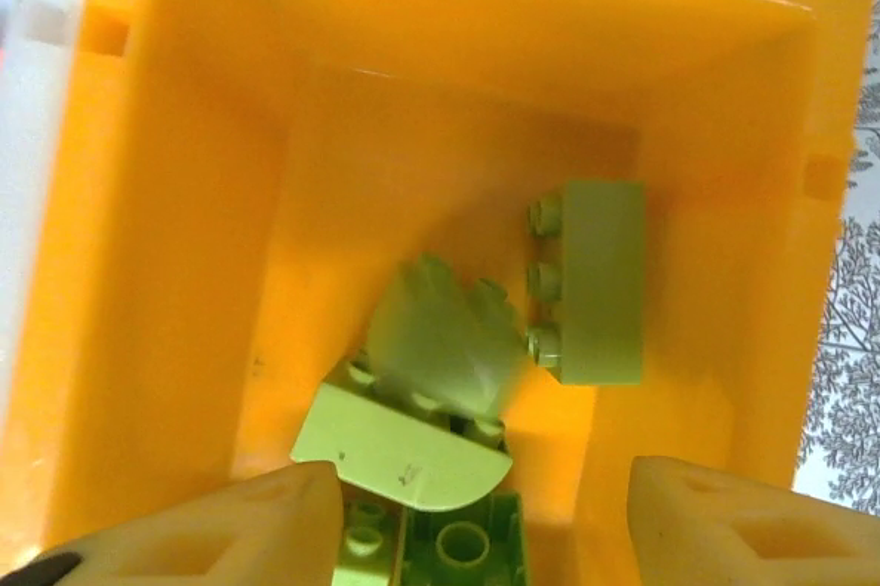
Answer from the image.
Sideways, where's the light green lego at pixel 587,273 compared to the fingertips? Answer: 2.4 centimeters right.
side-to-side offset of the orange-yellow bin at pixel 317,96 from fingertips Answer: Something like 4.5 centimeters left.
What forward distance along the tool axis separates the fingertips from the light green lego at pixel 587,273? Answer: Something like 5.0 centimeters.
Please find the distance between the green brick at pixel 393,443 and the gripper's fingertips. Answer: I'd put it at 4.1 centimeters.
